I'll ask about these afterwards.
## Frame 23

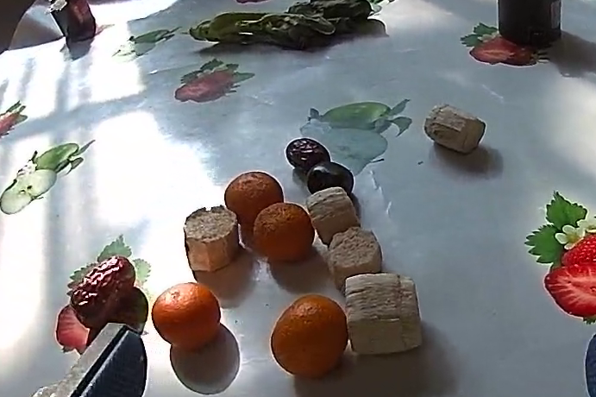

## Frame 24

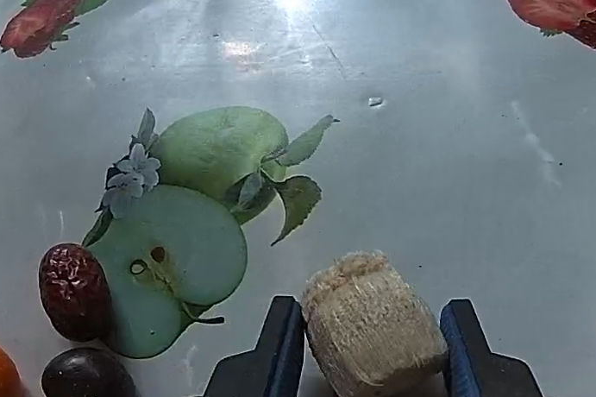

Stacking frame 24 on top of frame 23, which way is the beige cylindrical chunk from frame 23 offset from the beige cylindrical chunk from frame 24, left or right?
Left.

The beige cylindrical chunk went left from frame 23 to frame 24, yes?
No.

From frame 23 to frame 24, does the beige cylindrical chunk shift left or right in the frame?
Right.

